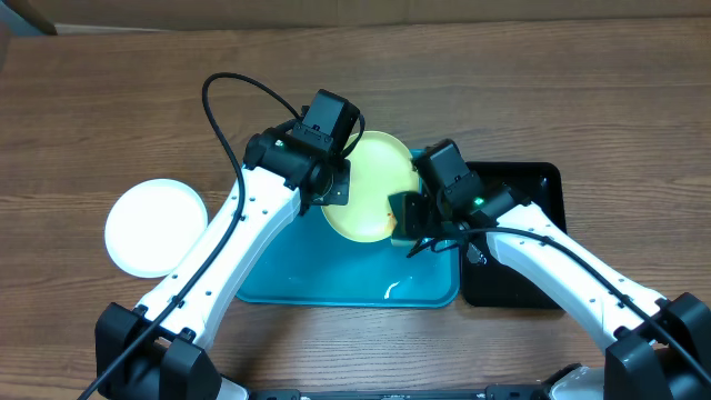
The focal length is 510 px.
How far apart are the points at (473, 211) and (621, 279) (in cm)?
16.8
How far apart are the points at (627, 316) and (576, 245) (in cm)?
9.0
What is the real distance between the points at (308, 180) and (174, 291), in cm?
17.0
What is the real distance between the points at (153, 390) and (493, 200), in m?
0.397
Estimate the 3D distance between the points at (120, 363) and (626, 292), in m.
0.440
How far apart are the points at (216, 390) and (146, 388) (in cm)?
6.4
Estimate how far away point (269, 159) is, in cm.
51.2
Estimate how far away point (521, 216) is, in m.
0.552
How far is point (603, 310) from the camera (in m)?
0.447
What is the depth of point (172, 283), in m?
0.436
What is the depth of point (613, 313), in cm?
44.1
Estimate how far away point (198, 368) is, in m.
0.406
